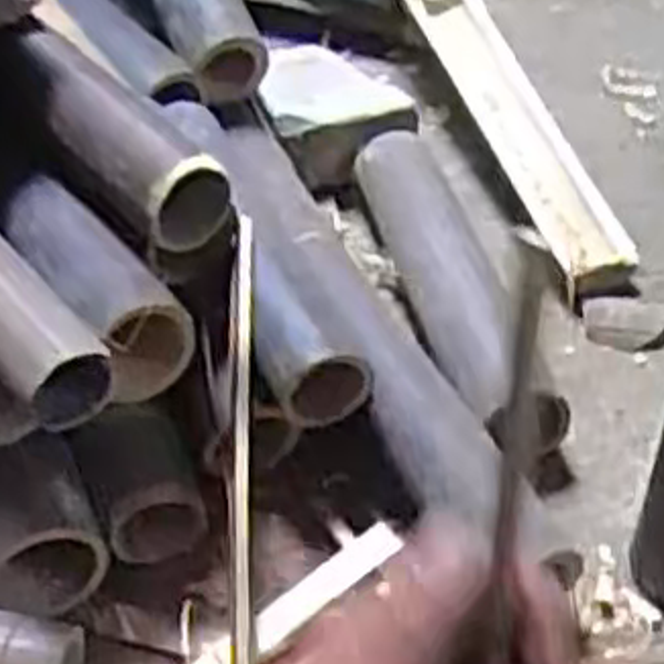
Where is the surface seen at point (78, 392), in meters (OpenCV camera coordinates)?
(-0.124, 0.030, 0.675)

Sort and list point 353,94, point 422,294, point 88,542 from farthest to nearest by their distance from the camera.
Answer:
point 353,94 > point 422,294 > point 88,542

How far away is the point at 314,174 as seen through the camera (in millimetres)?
1100

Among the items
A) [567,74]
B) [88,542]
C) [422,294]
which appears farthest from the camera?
[567,74]

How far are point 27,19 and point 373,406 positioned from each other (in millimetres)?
307

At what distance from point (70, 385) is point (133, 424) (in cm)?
15.6

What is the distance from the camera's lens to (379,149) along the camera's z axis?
107.2 cm

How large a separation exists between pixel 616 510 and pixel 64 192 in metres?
0.39

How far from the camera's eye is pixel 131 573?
80.9 centimetres

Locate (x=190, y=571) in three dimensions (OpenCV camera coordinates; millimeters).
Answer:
(-84, 142, 808)

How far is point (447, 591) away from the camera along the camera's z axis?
357 mm

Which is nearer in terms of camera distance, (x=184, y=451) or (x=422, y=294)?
(x=184, y=451)

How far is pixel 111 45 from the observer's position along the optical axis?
0.99 meters

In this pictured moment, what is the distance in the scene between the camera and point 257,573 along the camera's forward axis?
2.714 feet

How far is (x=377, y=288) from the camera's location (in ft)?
3.30

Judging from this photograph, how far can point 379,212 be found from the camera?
1096 millimetres

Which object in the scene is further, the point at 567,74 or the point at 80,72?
the point at 567,74

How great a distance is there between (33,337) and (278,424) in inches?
8.39

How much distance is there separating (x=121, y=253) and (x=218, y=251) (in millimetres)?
60

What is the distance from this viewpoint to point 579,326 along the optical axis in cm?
100.9

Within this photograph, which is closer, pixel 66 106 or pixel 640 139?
pixel 66 106

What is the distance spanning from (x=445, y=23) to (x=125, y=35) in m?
0.31

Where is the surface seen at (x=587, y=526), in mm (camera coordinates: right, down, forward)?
(163, 124, 865)
